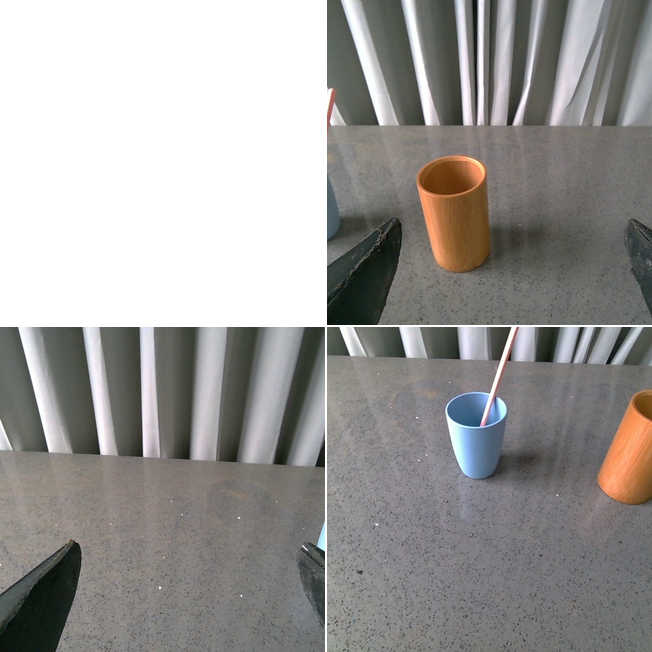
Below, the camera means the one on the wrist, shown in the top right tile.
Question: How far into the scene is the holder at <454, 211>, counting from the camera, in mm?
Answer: 289

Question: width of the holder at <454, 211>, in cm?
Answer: 7.5

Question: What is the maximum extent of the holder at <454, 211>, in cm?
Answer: 14.8

